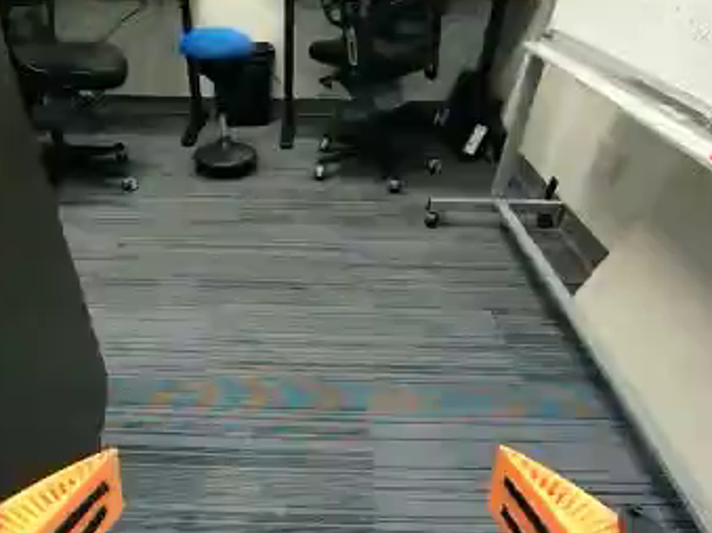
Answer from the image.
> Using depth, how far is point (566, 397) from point (463, 475)? Measure in m. Just the number.
0.4
> Depth estimate for point (374, 441), please. Measure in m. Just the number.
1.2
> Tell me the distance from the viewpoint to point (263, 391). Measure in m. Just the number.
1.3
